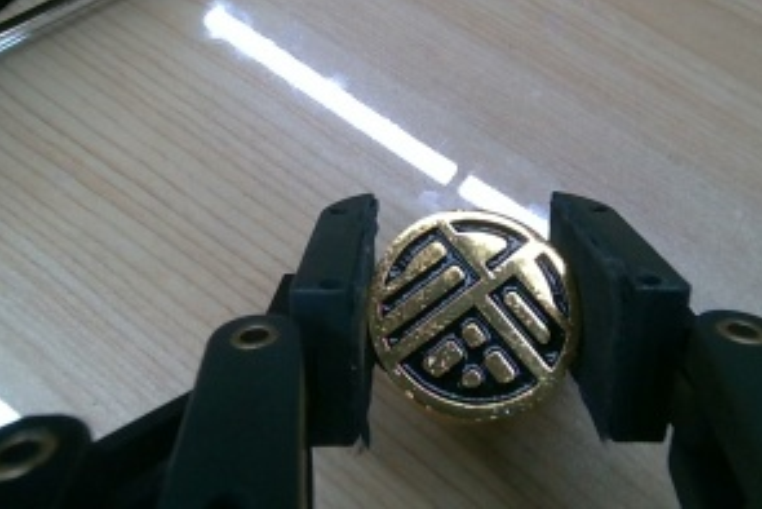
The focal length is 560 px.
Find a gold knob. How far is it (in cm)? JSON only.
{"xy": [473, 308], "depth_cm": 8.1}
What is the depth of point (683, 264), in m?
0.12
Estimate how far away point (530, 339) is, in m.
0.08
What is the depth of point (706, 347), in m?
0.06
